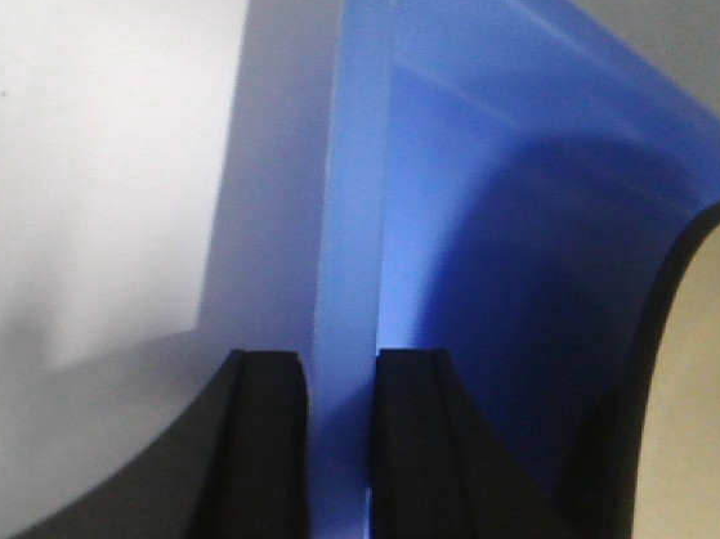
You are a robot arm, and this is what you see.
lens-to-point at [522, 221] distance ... 0.214 m.
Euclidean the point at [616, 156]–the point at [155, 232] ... 0.174 m.
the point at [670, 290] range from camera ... 0.155 m.
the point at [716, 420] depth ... 0.231 m.
